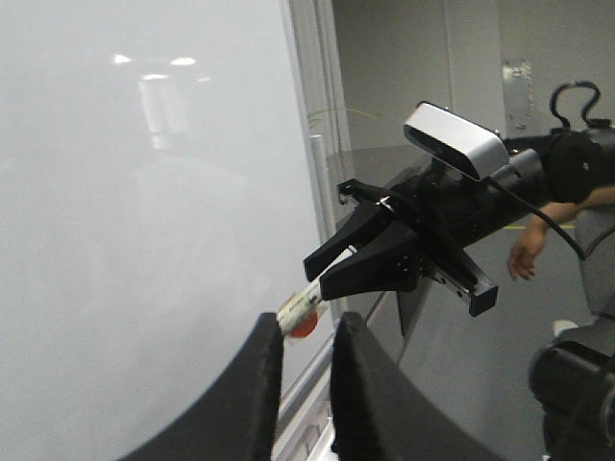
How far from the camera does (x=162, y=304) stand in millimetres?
411

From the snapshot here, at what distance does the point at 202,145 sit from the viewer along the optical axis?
18.22 inches

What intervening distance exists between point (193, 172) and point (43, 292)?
177 millimetres

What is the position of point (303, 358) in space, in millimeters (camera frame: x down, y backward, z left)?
(204, -658, 7)

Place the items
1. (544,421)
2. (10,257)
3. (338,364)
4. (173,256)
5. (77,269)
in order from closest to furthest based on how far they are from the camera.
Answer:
(338,364), (10,257), (77,269), (173,256), (544,421)

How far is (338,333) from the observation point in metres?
0.101

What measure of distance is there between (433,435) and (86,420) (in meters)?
0.344

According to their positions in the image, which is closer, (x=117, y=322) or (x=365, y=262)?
(x=365, y=262)

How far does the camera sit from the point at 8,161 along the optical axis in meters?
0.293

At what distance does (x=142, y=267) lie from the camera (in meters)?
0.391

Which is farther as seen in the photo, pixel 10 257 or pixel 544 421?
pixel 544 421

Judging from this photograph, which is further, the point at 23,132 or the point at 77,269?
the point at 77,269

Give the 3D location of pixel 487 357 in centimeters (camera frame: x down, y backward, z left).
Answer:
(64.5, -210.2, -79.0)

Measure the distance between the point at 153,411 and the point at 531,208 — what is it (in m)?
0.347

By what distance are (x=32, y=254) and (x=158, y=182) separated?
12.4 centimetres

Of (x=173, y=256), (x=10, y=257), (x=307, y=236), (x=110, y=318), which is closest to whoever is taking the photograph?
(x=10, y=257)

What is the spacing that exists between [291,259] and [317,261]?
0.980 feet

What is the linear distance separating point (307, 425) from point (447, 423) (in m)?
0.662

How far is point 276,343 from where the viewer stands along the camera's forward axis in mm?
94

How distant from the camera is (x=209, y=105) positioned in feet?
1.556

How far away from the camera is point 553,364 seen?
48.7 centimetres

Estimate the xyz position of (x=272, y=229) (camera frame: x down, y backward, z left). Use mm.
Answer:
(22, -587, 44)

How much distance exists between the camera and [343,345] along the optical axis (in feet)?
0.314
